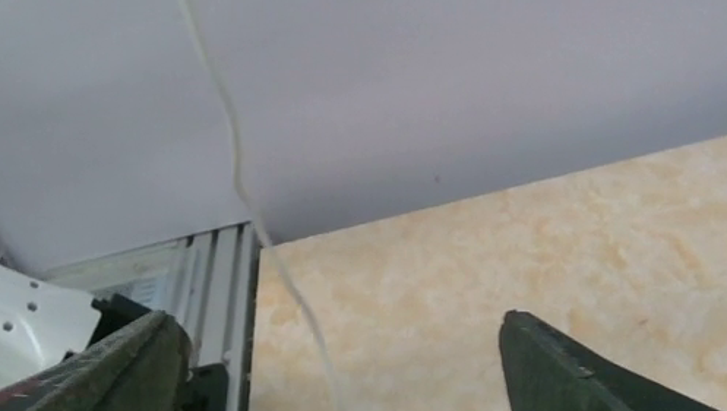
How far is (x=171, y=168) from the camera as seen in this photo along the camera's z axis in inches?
26.30

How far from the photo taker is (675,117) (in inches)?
26.63

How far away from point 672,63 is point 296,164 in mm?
397

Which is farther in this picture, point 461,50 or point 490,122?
point 490,122

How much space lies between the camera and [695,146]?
0.637 m

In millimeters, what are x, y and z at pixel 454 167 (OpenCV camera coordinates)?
(98, -40, 689)

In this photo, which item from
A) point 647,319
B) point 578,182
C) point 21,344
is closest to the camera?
point 21,344

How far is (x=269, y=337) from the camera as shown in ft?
1.846

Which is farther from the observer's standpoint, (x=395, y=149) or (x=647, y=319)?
(x=395, y=149)

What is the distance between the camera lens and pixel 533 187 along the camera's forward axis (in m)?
0.645

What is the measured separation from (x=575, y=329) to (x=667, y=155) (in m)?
0.252

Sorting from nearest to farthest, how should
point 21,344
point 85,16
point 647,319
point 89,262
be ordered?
1. point 21,344
2. point 647,319
3. point 85,16
4. point 89,262

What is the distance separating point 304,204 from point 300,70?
0.501ft

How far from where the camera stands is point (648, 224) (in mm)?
562

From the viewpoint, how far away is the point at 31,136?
0.632 meters

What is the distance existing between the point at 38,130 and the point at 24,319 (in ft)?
1.093

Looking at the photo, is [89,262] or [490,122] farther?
[89,262]

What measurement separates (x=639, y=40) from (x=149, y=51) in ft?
1.551

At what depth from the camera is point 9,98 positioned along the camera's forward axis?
60.8 cm

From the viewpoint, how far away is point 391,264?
602 mm

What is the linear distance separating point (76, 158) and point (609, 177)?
540mm

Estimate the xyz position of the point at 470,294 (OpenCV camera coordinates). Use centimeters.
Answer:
(9.2, 7.7, 54.4)

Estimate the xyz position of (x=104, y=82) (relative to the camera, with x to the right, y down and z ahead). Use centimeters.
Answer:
(-24.8, -11.7, 60.9)
